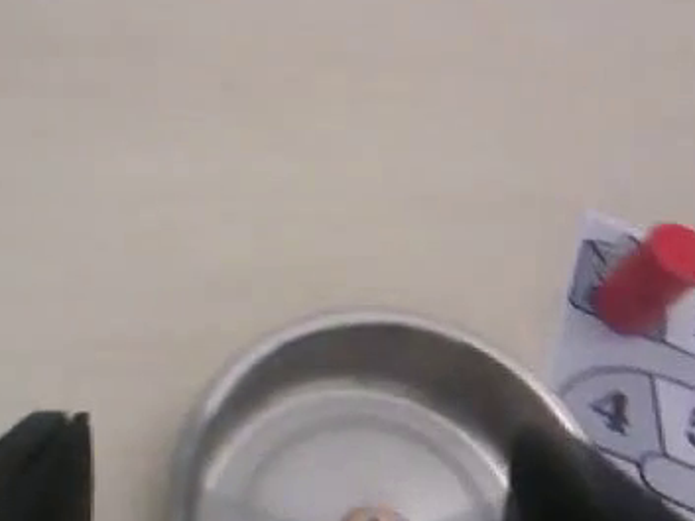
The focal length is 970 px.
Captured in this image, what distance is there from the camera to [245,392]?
1.272 ft

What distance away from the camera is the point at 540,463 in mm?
106

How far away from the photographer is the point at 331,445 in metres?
0.417

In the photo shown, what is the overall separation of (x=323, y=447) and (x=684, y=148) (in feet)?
1.067

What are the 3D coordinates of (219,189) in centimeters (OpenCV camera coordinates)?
(-6.5, -3.6, 49.3)

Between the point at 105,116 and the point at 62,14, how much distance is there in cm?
8.2

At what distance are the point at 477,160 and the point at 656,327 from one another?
0.134 metres

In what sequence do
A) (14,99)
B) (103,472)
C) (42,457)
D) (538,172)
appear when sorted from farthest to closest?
(538,172), (14,99), (103,472), (42,457)

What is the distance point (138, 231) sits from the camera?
1.520 feet

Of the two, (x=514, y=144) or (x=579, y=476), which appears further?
(x=514, y=144)

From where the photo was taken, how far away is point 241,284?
46.0cm

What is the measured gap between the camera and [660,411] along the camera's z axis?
1.570 feet

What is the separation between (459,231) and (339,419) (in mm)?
141

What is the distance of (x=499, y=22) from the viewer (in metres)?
0.640

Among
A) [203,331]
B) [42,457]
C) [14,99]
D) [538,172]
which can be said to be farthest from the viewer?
[538,172]

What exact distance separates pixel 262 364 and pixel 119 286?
0.093 m

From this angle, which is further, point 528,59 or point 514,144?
point 528,59

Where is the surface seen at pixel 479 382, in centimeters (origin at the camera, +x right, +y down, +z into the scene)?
(5.8, 5.3, 42.5)

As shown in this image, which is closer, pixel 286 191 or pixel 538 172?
pixel 286 191

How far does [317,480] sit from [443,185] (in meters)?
0.198

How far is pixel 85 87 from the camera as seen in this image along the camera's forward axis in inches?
20.20

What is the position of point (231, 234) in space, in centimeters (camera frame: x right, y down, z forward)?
(-5.7, -1.3, 47.6)

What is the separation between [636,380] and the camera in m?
0.487
